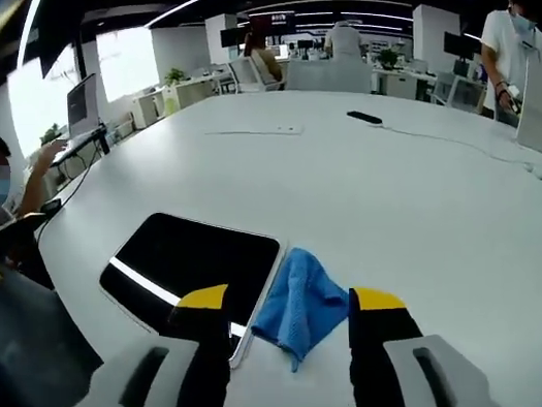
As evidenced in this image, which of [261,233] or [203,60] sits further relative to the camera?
[203,60]

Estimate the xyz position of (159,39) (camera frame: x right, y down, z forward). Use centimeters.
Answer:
(-305.6, -430.7, 402.2)

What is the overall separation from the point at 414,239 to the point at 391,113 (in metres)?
0.583

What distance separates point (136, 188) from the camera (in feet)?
1.385

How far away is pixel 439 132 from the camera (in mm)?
472

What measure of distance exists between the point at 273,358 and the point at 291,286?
0.232ft

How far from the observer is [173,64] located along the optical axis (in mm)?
4699

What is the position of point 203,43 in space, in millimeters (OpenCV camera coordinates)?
(-2184, -4991, 5288)

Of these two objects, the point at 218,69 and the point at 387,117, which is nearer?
the point at 387,117

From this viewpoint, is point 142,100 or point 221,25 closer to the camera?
point 142,100

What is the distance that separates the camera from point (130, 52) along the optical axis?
11.522 ft

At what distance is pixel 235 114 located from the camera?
0.778m

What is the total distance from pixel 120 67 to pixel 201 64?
2733 millimetres

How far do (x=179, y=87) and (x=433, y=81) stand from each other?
433.5 centimetres

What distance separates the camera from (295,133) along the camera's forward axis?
1.739ft

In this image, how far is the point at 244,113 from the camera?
0.762 metres

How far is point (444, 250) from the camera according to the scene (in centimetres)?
20.4

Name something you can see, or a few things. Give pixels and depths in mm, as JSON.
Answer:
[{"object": "cleaning cloth", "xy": [300, 299], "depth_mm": 171}]
